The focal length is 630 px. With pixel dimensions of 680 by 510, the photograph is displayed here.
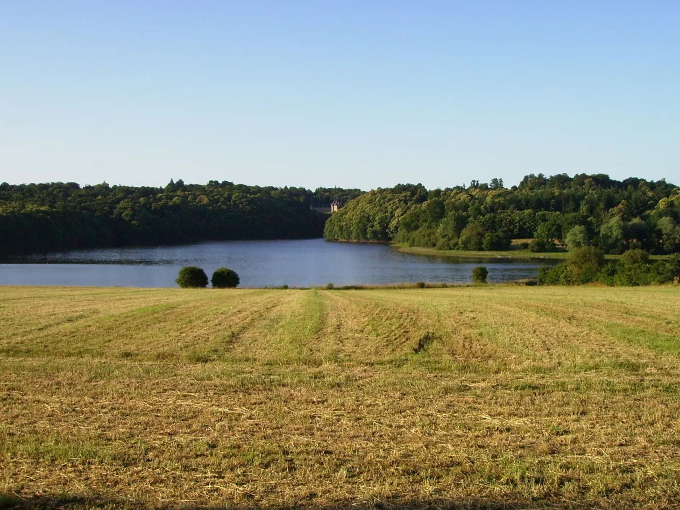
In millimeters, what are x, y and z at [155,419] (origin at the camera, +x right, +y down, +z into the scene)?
(-2048, 1832, 7082)

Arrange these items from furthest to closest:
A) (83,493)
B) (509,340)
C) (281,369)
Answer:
(509,340)
(281,369)
(83,493)

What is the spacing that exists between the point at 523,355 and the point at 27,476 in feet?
25.9

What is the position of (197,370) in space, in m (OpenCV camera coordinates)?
(-2.19, 1.79, 9.84)

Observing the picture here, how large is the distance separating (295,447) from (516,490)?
2138 mm

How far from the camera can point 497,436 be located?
252 inches

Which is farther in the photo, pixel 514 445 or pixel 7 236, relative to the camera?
pixel 7 236

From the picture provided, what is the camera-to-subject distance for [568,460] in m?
5.66

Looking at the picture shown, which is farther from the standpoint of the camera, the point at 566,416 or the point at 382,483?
the point at 566,416

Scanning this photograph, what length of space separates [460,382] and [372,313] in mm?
7852

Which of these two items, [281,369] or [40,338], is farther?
[40,338]

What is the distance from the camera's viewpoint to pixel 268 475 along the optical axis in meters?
5.41

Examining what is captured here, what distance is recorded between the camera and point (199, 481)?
5.29 metres

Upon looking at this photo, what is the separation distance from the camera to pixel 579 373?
9.53 metres

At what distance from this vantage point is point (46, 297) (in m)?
23.0

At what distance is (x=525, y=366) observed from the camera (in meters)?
10.0

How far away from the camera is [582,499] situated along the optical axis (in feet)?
16.0

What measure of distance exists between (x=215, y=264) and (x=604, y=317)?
206 ft

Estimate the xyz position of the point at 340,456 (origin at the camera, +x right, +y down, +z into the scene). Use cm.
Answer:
(1, 187, 585)

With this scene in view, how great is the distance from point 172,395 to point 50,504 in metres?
3.36

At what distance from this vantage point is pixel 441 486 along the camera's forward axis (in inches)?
202

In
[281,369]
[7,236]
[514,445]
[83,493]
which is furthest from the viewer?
[7,236]

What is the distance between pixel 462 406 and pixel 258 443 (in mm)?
2657
